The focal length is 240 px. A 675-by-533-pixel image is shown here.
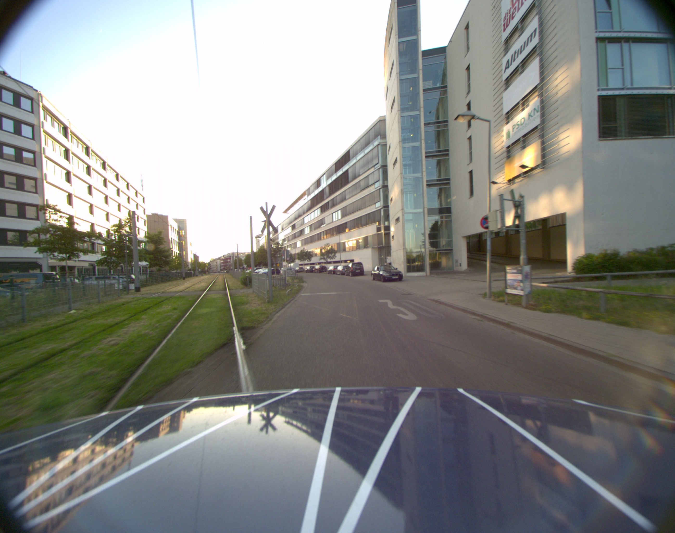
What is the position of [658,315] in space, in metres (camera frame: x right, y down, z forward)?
(7.22, 1.05, 5.36)

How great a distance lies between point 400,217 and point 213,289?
1868 cm

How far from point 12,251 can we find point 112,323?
111 feet

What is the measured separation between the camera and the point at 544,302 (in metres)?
7.77

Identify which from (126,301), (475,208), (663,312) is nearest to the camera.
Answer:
(663,312)

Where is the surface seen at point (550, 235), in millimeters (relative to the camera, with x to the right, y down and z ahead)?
(21774, -3494, 24343)

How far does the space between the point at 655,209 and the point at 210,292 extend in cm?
2680

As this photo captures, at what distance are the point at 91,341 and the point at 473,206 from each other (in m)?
25.7

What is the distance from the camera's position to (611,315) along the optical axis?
566 cm

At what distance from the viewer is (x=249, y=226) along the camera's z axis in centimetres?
2269

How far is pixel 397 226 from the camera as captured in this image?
2578cm

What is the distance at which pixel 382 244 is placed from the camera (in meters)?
37.5

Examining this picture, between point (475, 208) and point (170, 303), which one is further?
point (475, 208)

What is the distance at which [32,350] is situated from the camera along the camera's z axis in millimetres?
5334

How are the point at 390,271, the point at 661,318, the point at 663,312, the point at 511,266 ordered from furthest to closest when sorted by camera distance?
1. the point at 511,266
2. the point at 390,271
3. the point at 663,312
4. the point at 661,318

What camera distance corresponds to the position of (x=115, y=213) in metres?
47.1

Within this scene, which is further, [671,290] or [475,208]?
[475,208]

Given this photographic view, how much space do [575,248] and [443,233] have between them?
15911 mm

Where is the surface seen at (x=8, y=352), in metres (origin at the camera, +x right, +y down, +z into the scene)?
(-7.25, 1.83, 5.21)

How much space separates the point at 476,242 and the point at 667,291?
31451 mm

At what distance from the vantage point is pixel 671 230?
12058 millimetres

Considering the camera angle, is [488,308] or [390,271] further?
[390,271]

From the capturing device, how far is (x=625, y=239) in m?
12.1
